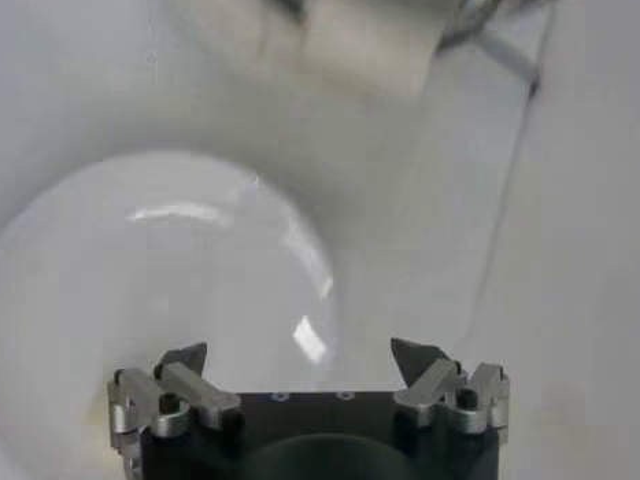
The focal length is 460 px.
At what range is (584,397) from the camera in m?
0.606

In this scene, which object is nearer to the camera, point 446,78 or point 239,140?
point 239,140

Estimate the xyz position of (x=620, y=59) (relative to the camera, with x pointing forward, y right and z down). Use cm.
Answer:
(60.1, 37.5, -22.6)

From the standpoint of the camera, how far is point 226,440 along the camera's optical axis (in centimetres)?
14.2

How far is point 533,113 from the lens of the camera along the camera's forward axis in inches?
21.96

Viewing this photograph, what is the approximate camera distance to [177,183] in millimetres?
380

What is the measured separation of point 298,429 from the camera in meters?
0.148

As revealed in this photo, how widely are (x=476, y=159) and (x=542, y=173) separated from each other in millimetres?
94

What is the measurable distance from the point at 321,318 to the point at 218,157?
0.606ft

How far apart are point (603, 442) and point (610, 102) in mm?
441

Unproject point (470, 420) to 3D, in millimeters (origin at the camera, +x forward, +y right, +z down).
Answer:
(151, 49, 58)

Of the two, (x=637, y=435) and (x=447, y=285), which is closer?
(x=447, y=285)

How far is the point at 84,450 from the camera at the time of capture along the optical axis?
36.7 centimetres

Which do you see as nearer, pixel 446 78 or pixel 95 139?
pixel 95 139

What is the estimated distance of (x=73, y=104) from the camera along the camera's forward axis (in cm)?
35.1

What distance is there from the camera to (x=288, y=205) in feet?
1.370

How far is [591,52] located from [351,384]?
0.492 meters

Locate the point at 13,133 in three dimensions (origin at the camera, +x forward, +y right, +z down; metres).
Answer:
(0.334, -0.239, -0.083)

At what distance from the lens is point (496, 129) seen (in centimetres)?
54.0

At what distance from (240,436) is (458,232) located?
43.0 cm

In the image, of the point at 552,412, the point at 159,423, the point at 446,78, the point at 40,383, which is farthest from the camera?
the point at 552,412

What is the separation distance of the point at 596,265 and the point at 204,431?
1.988 feet

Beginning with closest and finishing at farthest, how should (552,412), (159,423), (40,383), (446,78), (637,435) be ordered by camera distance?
(159,423), (40,383), (446,78), (552,412), (637,435)
